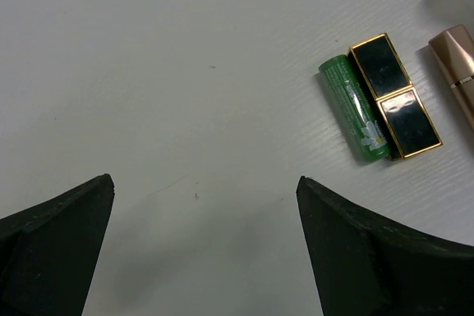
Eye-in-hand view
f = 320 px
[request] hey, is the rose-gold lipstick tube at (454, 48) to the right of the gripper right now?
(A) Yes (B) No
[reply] (A) Yes
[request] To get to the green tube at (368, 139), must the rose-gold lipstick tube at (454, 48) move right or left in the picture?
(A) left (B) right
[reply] (A) left
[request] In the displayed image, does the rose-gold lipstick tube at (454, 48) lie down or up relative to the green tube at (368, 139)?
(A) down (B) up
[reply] (B) up
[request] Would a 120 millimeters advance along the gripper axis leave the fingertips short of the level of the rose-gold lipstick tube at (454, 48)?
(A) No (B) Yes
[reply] (A) No
